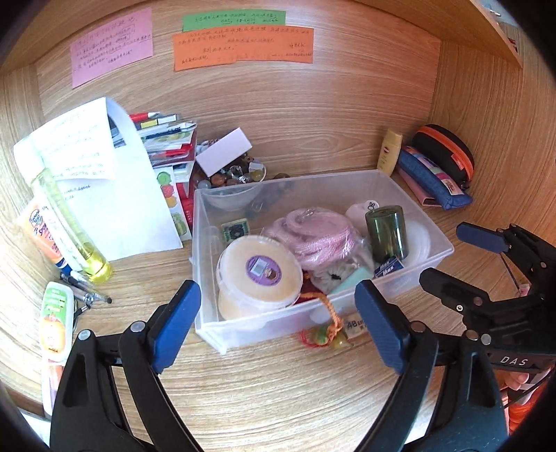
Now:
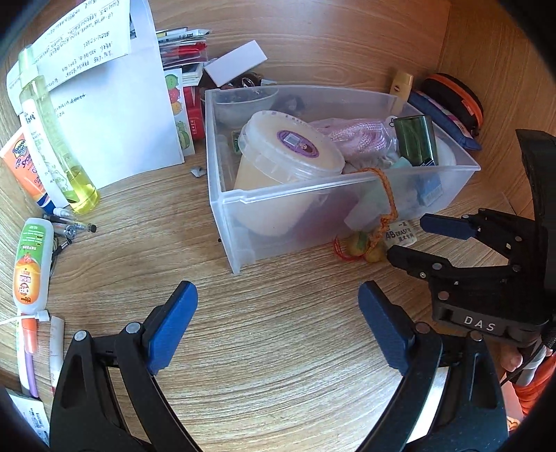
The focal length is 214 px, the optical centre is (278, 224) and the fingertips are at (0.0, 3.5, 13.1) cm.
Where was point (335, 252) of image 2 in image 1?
[301, 340]
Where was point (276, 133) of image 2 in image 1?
[246, 263]
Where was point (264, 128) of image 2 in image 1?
[235, 261]
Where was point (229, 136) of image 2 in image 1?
[220, 227]
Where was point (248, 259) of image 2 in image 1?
[233, 344]
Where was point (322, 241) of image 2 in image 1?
[291, 331]
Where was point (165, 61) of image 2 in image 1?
[155, 162]
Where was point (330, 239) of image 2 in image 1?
[297, 330]
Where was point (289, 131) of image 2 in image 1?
[258, 255]
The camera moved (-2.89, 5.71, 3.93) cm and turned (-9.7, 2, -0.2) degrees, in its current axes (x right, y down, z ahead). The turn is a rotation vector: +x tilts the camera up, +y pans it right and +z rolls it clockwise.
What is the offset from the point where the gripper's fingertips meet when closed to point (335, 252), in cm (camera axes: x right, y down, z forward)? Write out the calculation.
In image 1: (301, 340)
Lens distortion: too large to triangulate
Depth ≈ 16.3 cm
Right of the camera ≈ 4.5 cm
Down from the camera ≈ 2.1 cm
From the fingertips = (right, down, depth) - fingertips = (4.5, 2.1, 16.3) - (0.0, 3.5, 13.1) = (4.5, -1.4, 3.2) cm
If I closed now, would that point be between the fingertips? no
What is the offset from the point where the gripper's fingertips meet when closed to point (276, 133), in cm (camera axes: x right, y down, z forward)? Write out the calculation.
In image 1: (246, 263)
Lens distortion: too large to triangulate
Depth ≈ 12.0 cm
Right of the camera ≈ -0.1 cm
Down from the camera ≈ -5.5 cm
From the fingertips = (right, down, depth) - fingertips = (-0.1, -5.5, 12.0) - (0.0, 3.5, 13.1) = (-0.1, -9.0, -1.1) cm
If I closed now, would that point be between the fingertips? no
